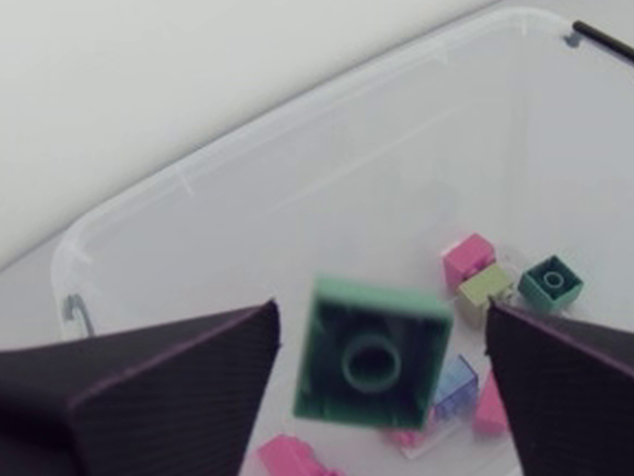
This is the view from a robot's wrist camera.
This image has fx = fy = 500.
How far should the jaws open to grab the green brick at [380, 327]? Around 2.9 cm.
